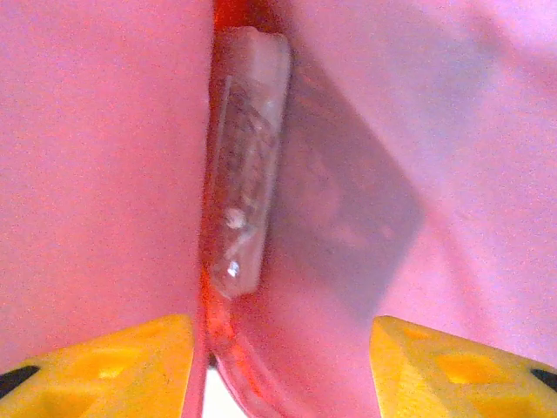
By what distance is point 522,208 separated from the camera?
11.4cm

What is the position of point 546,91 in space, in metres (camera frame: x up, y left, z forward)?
(0.036, -0.082, 0.102)

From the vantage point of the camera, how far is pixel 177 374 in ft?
0.269

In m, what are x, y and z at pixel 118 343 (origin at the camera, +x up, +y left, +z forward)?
(-0.029, 0.034, 0.072)

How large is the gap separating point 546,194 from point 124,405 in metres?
0.128

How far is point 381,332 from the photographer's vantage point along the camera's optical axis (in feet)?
0.268

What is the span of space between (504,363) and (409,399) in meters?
0.020

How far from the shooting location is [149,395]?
66mm

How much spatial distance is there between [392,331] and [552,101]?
0.281 ft

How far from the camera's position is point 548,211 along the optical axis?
0.108 metres

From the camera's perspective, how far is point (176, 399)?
0.268 ft

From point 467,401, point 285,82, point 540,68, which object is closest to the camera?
point 467,401

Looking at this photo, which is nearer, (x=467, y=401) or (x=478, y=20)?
(x=467, y=401)

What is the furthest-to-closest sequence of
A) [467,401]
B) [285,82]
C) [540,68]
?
[285,82]
[540,68]
[467,401]

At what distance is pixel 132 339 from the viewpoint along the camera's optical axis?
0.075 meters

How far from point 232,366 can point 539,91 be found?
234 mm

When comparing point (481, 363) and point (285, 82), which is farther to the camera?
point (285, 82)

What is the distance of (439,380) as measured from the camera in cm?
6.1

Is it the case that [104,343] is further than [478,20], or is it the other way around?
[478,20]

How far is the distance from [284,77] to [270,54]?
15 millimetres

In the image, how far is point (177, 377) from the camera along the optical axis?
0.082 metres

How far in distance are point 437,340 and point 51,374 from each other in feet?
0.256

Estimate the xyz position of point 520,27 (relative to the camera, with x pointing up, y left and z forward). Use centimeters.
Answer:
(5.6, -7.5, 10.4)
